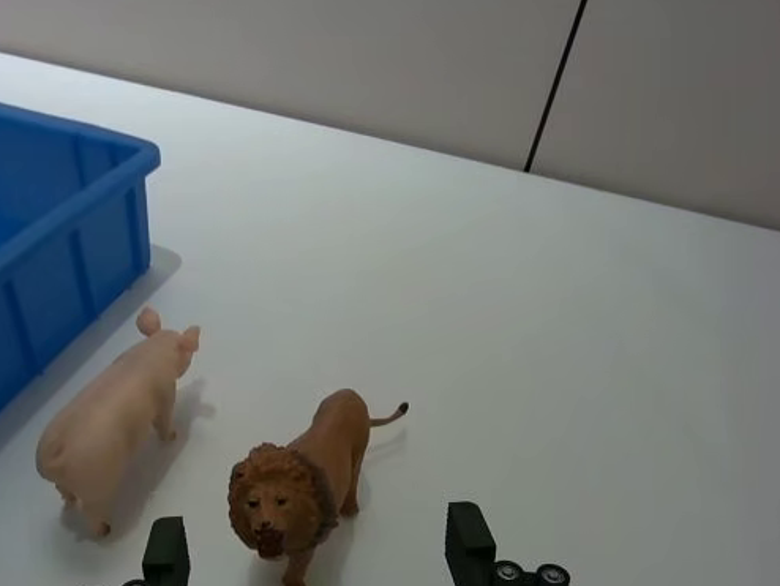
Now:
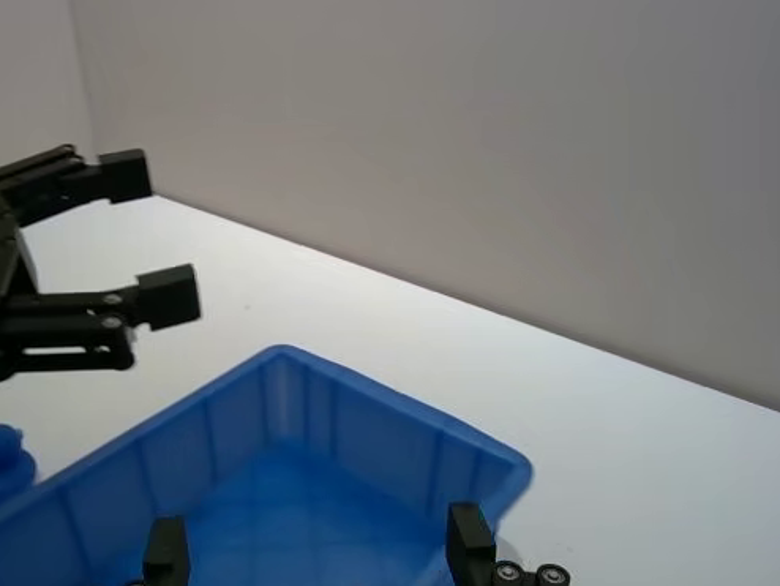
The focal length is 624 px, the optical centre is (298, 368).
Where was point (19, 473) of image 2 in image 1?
out of view
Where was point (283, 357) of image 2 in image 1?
out of view
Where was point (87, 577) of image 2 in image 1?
out of view
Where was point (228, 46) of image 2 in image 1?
out of view
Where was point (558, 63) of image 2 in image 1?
out of view
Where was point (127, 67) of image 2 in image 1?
out of view
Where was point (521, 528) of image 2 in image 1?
[183, 238]
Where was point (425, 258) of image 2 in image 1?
[92, 41]
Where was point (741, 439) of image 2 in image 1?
[373, 159]
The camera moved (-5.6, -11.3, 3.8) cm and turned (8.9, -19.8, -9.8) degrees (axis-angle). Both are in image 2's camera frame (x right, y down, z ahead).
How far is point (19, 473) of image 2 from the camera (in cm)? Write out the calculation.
In image 1: out of view, so can't triangulate
Depth ≈ 38.5 cm
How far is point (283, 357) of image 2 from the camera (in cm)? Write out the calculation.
In image 1: out of view, so can't triangulate
Depth ≈ 39.3 cm
